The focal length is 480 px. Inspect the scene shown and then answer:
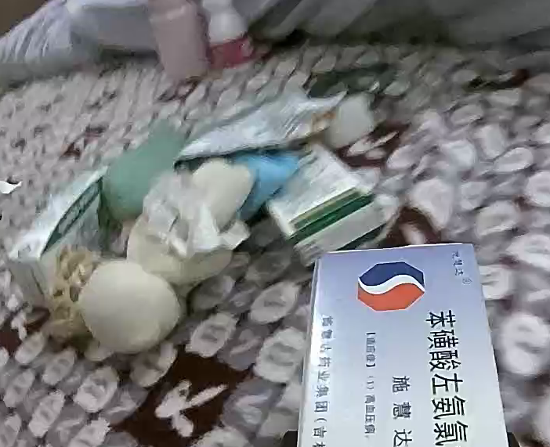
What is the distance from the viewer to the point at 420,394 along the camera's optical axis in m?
0.11

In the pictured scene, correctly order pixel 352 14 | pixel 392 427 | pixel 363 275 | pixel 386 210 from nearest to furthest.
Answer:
pixel 392 427, pixel 363 275, pixel 386 210, pixel 352 14

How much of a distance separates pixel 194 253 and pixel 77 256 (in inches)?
4.39

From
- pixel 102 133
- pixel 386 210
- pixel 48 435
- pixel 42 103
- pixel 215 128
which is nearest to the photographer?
pixel 48 435

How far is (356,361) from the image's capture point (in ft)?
0.39

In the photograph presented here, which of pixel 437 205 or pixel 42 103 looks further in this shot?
pixel 42 103

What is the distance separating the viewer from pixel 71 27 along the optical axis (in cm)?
88.5

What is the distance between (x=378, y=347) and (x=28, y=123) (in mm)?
837

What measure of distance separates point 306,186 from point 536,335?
152mm

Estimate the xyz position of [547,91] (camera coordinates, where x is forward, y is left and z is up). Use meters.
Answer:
(0.309, -0.191, 0.107)

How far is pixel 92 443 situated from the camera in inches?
7.97

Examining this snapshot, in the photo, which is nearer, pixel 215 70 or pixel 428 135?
pixel 428 135

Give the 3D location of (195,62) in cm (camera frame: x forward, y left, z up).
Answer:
(62.4, 11.4, 21.7)

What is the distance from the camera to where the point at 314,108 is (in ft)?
1.03

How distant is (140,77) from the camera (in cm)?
71.6

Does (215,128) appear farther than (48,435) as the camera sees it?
Yes

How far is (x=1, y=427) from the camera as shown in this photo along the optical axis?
0.24m

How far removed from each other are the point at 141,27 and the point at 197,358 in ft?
2.20

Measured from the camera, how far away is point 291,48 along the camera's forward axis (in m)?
0.57

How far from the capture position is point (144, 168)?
1.143ft

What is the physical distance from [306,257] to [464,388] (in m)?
0.15

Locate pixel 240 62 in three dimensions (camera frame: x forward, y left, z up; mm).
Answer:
(579, 49, 200)

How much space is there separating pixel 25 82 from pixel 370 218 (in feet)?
4.03
